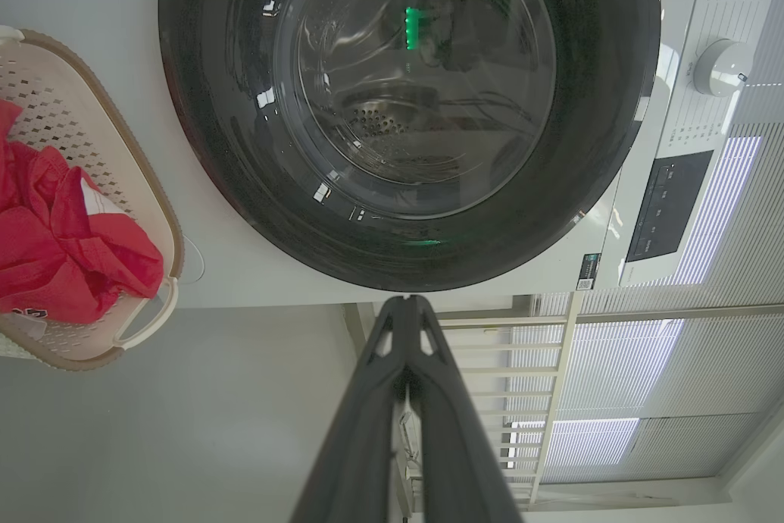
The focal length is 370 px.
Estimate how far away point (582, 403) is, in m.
2.34
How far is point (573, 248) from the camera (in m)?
0.52
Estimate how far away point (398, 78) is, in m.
0.43
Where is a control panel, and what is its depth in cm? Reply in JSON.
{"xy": [667, 204], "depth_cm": 49.0}
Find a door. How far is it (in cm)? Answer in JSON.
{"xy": [235, 167], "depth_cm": 41.6}
